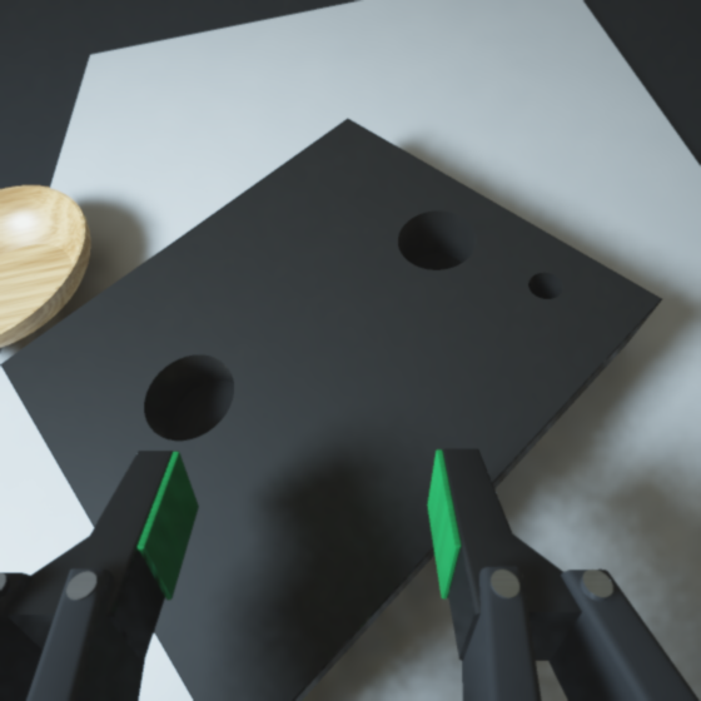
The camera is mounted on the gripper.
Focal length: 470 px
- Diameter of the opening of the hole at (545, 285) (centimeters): 1.1 cm
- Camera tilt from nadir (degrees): 30°
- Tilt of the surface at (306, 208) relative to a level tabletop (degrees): 0°
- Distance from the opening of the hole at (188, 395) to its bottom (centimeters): 2.1 cm
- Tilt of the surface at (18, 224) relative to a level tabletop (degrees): 39°
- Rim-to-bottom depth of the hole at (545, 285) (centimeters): 1.1 cm
